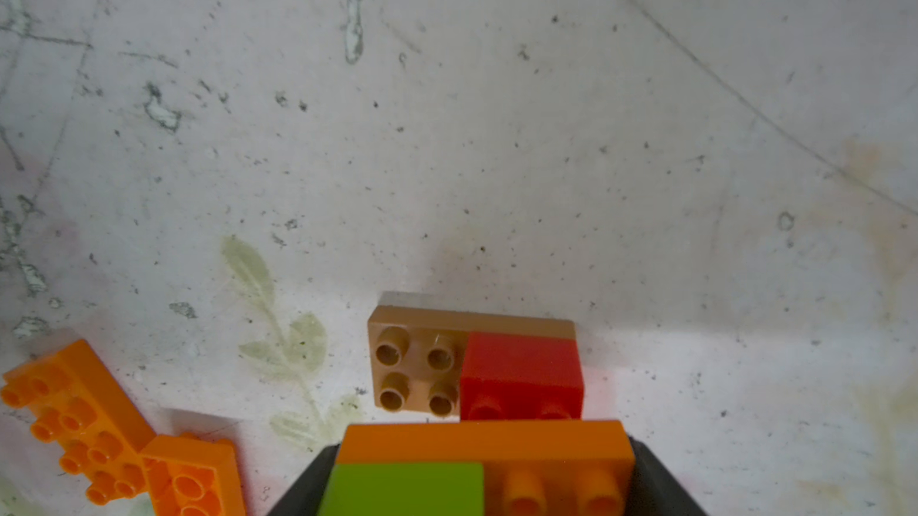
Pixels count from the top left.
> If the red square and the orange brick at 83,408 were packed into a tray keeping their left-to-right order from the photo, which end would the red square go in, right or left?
Right.
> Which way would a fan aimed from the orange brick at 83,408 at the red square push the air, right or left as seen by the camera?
Right.
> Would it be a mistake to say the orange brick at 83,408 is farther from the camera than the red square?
No.
